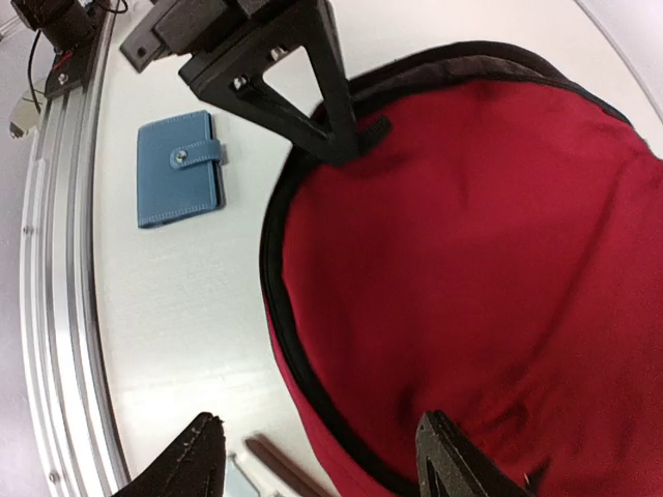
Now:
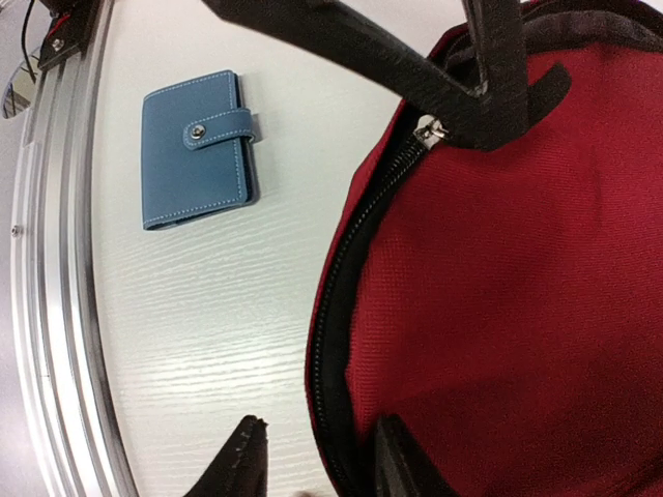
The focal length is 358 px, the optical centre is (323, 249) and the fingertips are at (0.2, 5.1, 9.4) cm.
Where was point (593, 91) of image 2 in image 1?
[465, 113]
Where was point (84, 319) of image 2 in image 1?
[87, 325]
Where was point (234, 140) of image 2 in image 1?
[208, 162]
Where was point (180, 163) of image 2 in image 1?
[167, 178]
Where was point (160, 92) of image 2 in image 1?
[151, 124]
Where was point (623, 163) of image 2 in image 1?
[488, 162]
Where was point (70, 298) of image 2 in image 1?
[76, 305]
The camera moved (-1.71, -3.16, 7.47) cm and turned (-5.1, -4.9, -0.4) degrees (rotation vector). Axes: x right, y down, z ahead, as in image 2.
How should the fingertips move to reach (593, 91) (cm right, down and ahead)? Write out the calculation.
Same point in image 1: (465, 113)
Lens distortion: too large to triangulate
Depth by eye ~ 13.9 cm
Right of the camera ~ 14.3 cm
Down from the camera ~ -8.4 cm
Offset = (right, down, depth) - fingertips = (14.3, -8.4, 13.9) - (0.2, 5.1, 9.4) = (14.1, -13.5, 4.5) cm
Would closing now pinch that exact spot? no
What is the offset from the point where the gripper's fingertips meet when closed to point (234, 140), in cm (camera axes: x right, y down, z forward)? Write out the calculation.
Same point in image 1: (208, 162)
Lens distortion: small
With the camera's turn undone = (208, 162) rotated by (5.1, 4.9, 0.4) degrees = (239, 129)
Disparity in y = 129 - 140 = -11 px
Pixels from centre = 129 - 249 = -120 px
Depth = (focal length * move down - pixels from centre * move ahead) / disparity = (358 * (-3.16) - (-120) * 7.47) / (-11) = (-1131.28 - (-896.4)) / (-11) = -234.88 / (-11) = 21.4 cm
Right of the camera ~ -5.6 cm
Down from the camera ~ -6.9 cm
Offset = (right, down, depth) - fingertips = (-5.6, -6.9, 21.4) - (0.2, 5.1, 9.4) = (-5.8, -12.0, 12.0) cm
Would closing now pinch that exact spot? no
